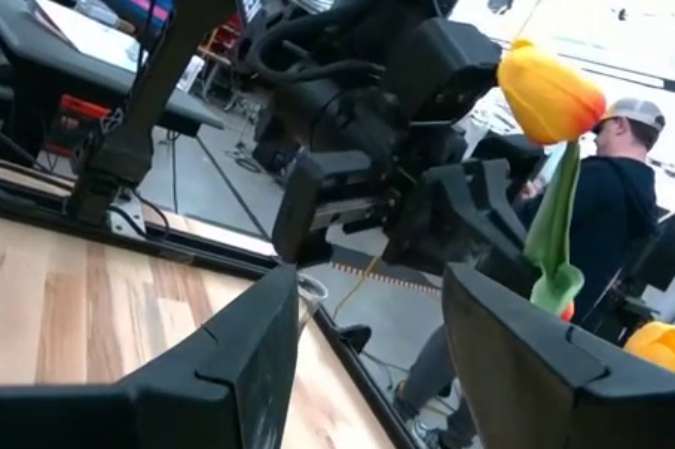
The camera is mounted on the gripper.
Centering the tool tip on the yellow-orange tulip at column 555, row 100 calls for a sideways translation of 3.2 inches to the right.
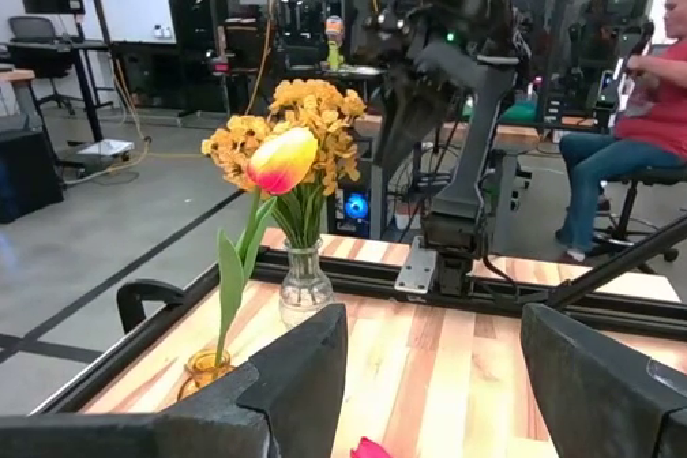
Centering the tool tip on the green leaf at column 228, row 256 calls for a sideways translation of 4.8 inches to the left.
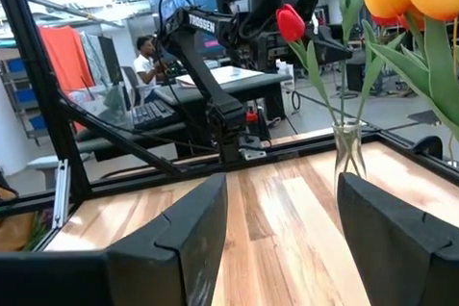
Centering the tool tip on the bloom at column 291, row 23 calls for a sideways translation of 1.6 inches to the right.
